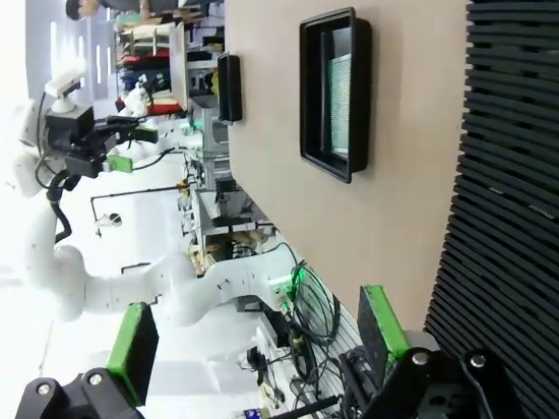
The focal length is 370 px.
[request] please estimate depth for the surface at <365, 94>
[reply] Maybe 376 mm.
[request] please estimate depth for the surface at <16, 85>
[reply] Maybe 3204 mm.
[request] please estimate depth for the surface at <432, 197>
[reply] Maybe 314 mm.
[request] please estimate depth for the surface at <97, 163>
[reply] Maybe 466 mm.
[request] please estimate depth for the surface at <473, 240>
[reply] Maybe 246 mm.
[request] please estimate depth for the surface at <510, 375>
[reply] Maybe 208 mm.
